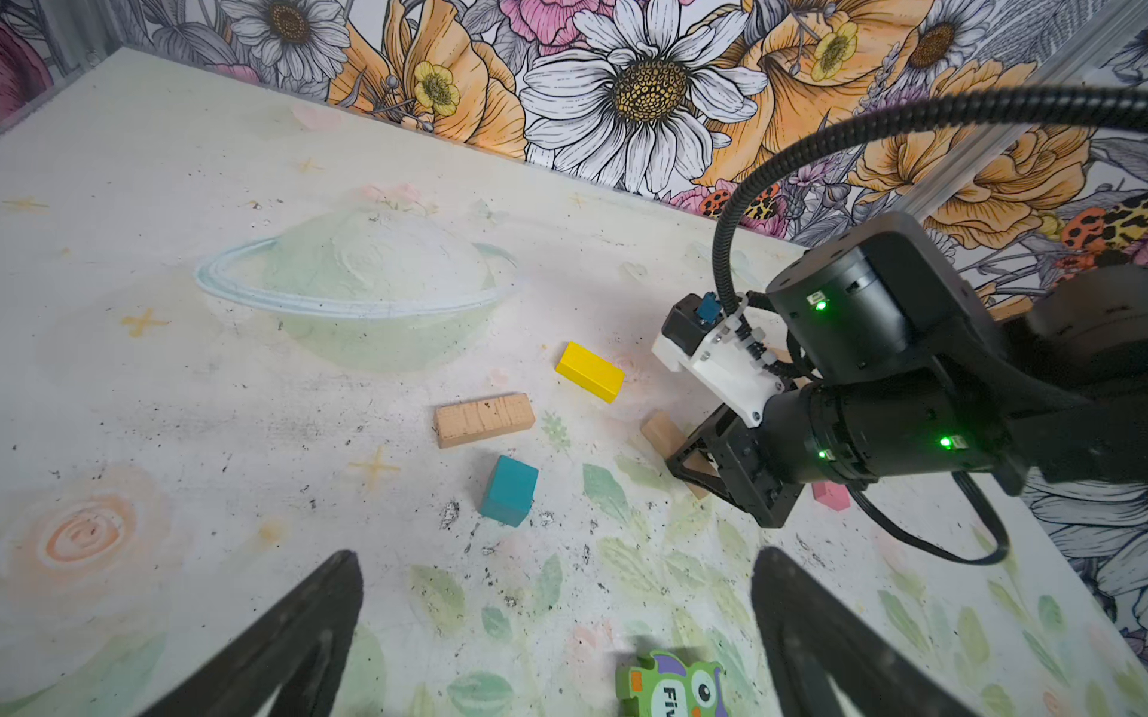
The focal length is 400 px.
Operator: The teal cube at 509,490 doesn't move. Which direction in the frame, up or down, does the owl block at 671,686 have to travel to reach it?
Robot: up
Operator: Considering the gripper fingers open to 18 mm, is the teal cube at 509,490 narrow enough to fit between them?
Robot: no
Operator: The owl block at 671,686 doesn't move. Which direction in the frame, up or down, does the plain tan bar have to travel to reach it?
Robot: down
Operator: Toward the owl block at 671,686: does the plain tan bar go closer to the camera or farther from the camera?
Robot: closer
